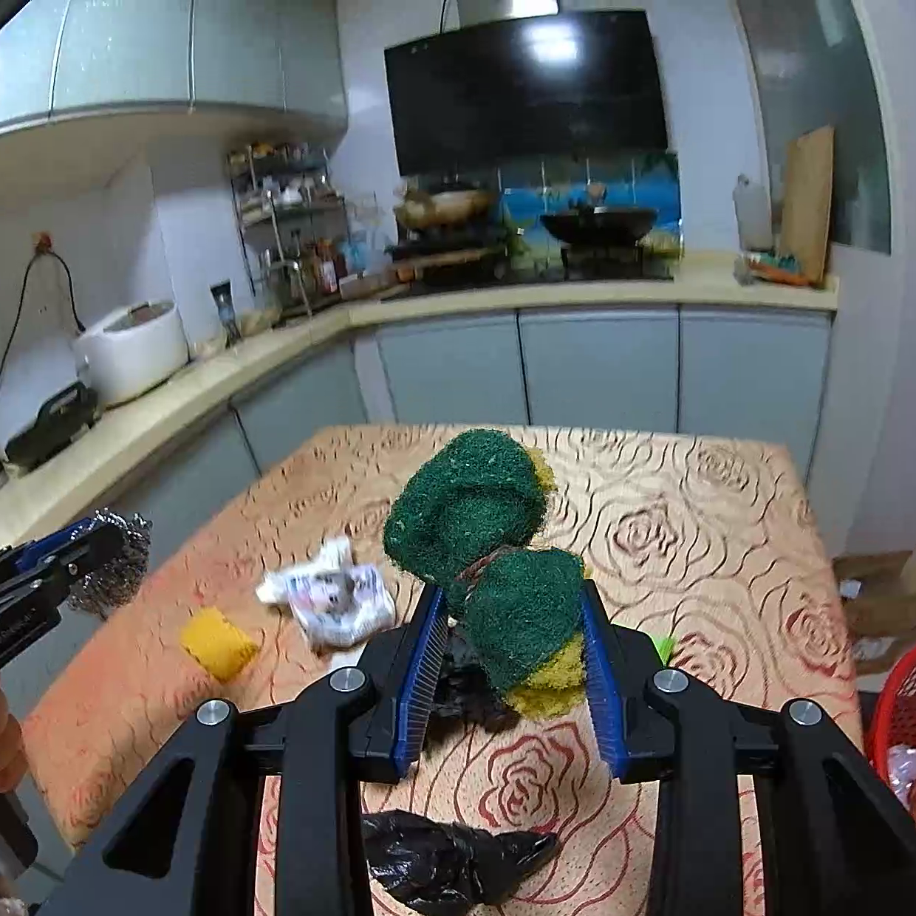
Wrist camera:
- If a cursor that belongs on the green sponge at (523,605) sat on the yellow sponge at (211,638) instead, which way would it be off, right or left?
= left
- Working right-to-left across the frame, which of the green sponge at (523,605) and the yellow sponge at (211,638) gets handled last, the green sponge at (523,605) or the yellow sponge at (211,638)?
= the yellow sponge
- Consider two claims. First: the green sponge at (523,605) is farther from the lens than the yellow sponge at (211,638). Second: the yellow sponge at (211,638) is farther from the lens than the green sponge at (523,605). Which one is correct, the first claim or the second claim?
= the second claim
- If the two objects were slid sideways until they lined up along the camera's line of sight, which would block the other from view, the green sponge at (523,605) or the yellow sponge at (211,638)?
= the green sponge
